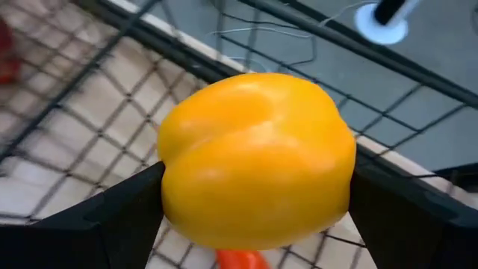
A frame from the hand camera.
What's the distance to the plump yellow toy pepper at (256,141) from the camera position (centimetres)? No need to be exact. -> 8 cm
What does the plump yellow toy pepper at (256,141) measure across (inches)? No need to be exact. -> 3 in
